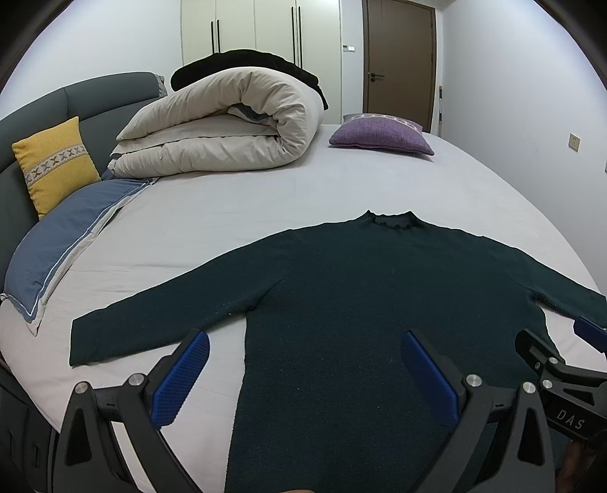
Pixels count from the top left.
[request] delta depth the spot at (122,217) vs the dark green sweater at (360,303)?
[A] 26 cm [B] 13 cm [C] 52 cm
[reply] [A] 26 cm
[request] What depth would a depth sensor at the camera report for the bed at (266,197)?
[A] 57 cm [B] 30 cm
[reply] [A] 57 cm
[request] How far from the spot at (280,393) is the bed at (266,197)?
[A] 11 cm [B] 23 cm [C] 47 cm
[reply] [C] 47 cm
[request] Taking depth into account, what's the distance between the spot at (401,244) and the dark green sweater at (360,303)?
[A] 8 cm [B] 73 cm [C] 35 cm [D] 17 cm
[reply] [D] 17 cm
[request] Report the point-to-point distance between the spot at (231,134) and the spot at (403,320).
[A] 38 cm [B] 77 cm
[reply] [B] 77 cm
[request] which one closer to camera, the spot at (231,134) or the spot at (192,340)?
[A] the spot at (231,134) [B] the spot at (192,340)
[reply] [B] the spot at (192,340)
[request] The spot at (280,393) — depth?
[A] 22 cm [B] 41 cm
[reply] [A] 22 cm
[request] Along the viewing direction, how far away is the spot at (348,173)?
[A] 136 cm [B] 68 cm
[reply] [B] 68 cm
